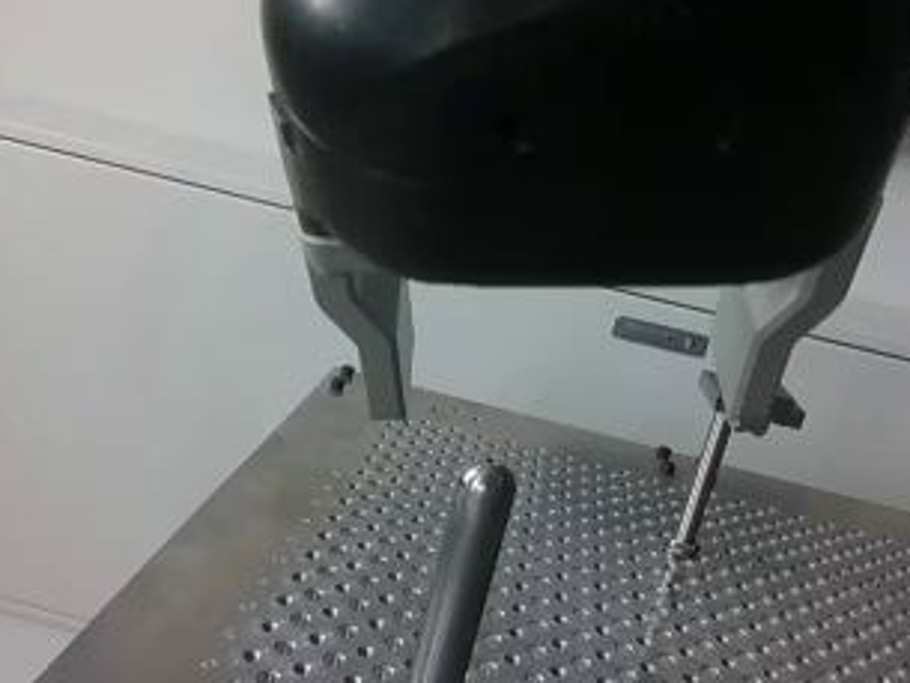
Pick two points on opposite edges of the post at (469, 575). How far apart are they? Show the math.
True span ≈ 1.1 cm
Endpoints: (437, 567), (492, 582)
Span in pixels = √((492 − 437)² + (582 − 567)²) = 57 px
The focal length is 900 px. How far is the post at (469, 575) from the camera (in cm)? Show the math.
Distance from the camera = focal length × true span ÷ span in pixels = 900 × 1.1 ÷ 57 = 17.4 cm
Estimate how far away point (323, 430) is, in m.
0.566
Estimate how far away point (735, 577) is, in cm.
50.8
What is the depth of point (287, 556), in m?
0.421
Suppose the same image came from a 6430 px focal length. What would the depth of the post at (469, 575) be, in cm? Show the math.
Distance from the camera = focal length × true span ÷ span in pixels = 6430 × 1.1 ÷ 57 = 124.1 cm
